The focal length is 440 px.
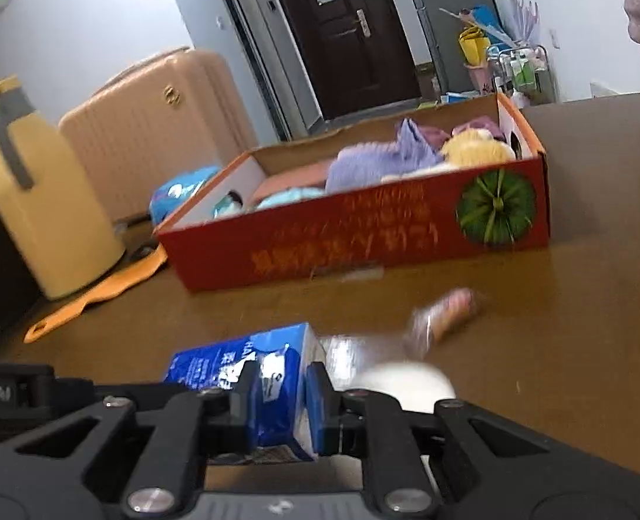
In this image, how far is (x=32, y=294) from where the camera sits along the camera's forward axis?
1.836 feet

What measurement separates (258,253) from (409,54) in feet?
14.951

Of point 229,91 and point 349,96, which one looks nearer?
point 229,91

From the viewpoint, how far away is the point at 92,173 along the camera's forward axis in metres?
0.666

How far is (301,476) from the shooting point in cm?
18.8

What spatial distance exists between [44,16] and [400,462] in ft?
12.468

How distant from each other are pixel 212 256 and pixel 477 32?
261.8 cm

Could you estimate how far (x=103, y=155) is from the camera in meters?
0.644

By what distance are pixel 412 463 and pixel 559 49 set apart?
195.5cm

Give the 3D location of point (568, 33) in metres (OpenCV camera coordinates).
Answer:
(0.971, -0.864, 1.316)

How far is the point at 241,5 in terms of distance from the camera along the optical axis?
351.3 cm

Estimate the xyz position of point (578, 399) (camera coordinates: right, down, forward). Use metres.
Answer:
(0.126, 0.065, 0.176)

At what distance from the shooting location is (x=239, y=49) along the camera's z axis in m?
3.214

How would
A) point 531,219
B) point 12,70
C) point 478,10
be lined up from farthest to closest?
point 12,70 → point 478,10 → point 531,219

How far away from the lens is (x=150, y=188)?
2.177ft

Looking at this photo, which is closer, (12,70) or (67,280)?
(67,280)

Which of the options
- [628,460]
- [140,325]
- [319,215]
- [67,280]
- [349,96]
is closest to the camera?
[628,460]

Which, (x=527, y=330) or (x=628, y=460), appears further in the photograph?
(x=527, y=330)

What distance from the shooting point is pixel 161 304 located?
0.404 meters

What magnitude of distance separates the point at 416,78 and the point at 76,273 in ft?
14.817

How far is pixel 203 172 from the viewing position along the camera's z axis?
1.836ft

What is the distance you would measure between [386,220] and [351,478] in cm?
18.6

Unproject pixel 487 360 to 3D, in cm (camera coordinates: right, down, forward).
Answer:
(9.2, 5.4, 22.1)
